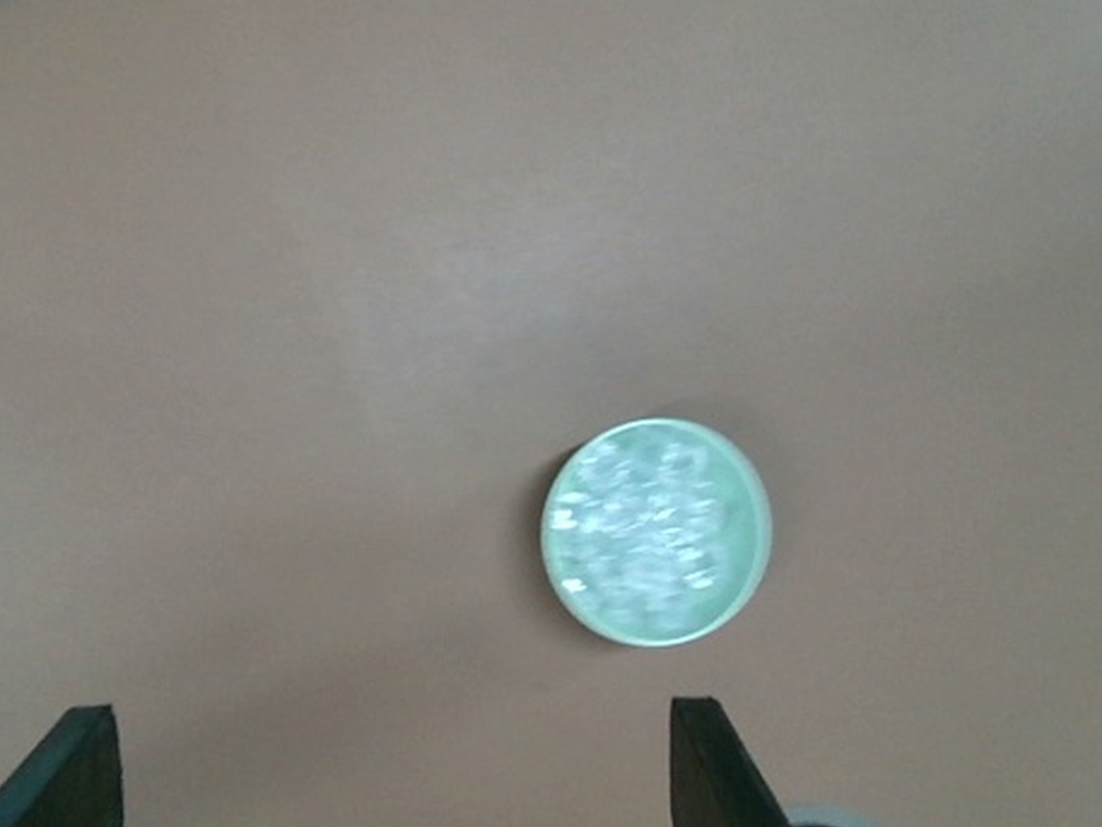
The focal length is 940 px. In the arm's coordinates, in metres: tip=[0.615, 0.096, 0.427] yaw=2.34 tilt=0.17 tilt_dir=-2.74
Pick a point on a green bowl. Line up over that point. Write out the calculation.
Green bowl: at (654, 536)
Going straight down, the gripper lands at: (394, 501)
Error right in the picture ~ 0.157 m
Error up in the picture ~ -0.021 m
Picture right, in the arm's axes = (cos(yaw), sin(yaw)) = (cos(2.34), sin(2.34)) = (-0.696, 0.718)
Picture up, in the arm's axes = (-sin(yaw), cos(yaw)) = (-0.718, -0.696)
Move = error right * picture right + error up * picture up = 0.157 * (-0.696, 0.718) + (-0.021) * (-0.718, -0.696) = (-0.094, 0.127) m
New position = tip + move = (0.615, 0.096) + (-0.094, 0.127) = (0.521, 0.223) m
Length of the move = sqrt((-0.094)**2 + 0.127**2) = 0.158 m
Lined up to begin with (within 0.02 m)? 0.158 >= 0.02, so no
